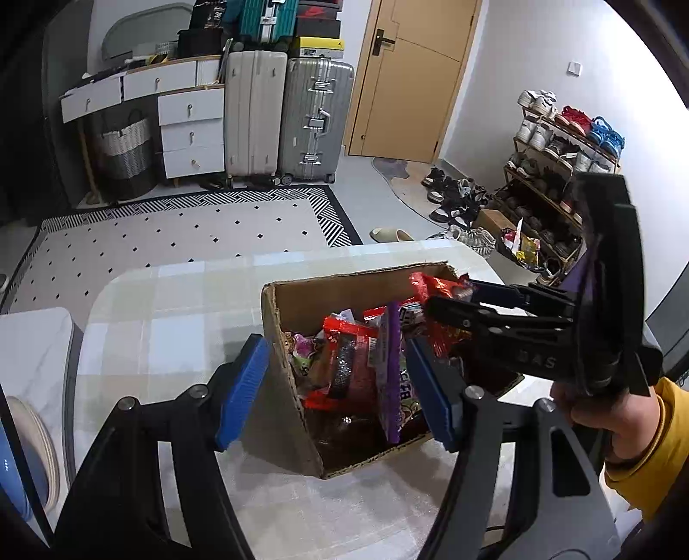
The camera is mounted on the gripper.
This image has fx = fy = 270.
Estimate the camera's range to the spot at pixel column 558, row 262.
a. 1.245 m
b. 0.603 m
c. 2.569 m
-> a
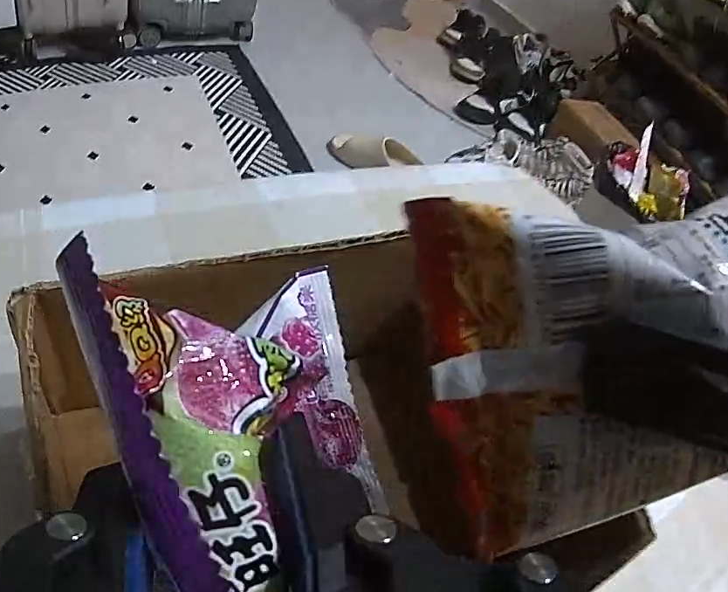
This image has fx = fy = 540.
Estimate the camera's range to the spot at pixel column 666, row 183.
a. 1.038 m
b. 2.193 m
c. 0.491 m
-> a
